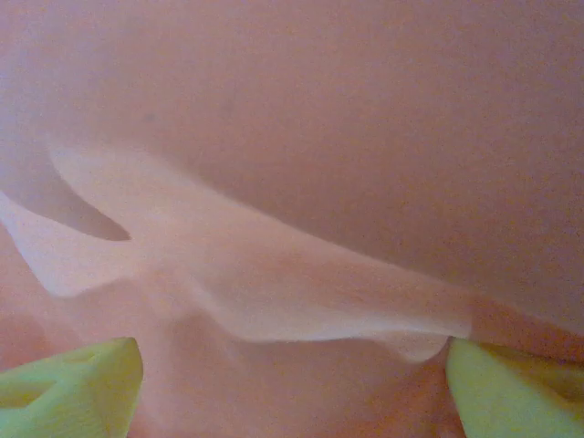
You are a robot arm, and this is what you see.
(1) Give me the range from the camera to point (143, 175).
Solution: about 0.127 metres
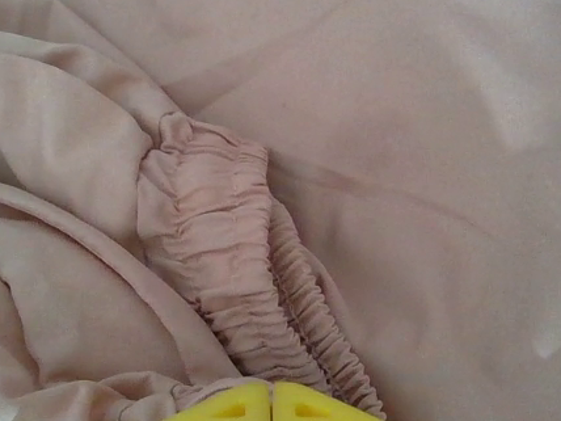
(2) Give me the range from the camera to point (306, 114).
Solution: about 0.197 metres
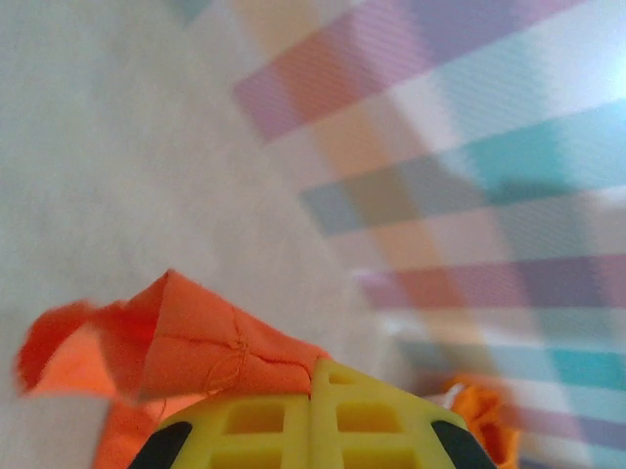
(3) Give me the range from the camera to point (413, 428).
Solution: about 0.061 metres
